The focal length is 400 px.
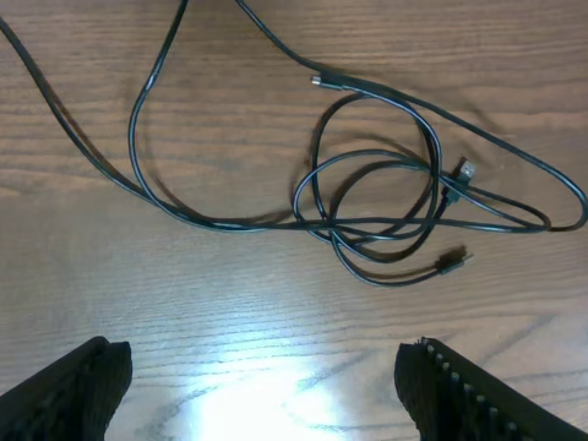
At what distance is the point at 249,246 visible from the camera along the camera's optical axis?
348mm

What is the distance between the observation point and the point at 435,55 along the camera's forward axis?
1.249 ft

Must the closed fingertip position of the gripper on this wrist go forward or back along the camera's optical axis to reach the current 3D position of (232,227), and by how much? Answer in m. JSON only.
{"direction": "forward", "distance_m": 0.247}

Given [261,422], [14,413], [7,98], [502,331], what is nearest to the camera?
[14,413]

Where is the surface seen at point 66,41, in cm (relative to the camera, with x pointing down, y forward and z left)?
(-14.7, 31.0, 18.5)

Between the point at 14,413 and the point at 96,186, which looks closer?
the point at 14,413

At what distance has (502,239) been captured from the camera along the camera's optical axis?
0.402m

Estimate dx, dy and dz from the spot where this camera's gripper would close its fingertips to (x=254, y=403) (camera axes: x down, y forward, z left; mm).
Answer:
(130, 259, 28)

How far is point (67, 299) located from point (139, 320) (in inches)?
2.37

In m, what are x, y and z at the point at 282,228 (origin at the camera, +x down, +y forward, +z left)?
(0.007, 0.350, 0.011)

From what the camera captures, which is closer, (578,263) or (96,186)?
(96,186)

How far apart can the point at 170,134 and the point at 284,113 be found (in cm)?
10.0

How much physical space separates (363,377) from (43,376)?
0.346m

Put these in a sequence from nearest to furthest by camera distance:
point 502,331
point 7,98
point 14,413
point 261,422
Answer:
point 14,413, point 7,98, point 261,422, point 502,331

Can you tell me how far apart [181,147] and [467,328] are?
0.319 m

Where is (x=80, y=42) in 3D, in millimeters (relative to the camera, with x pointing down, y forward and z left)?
(-146, 312, 175)

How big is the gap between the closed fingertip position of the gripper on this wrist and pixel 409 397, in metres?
0.040

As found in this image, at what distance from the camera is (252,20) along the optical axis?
0.342 m

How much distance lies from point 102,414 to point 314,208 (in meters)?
0.284

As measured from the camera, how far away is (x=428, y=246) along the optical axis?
38.5 centimetres

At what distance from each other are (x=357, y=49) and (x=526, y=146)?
19.4 cm

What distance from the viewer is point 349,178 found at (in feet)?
1.199

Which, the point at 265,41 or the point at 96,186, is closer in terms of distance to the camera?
the point at 96,186

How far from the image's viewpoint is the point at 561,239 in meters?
0.417

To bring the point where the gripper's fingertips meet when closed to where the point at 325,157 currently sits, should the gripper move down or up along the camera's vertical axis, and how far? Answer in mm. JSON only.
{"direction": "up", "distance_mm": 90}

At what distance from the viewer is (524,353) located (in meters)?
0.412

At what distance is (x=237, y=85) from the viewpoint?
34.1cm
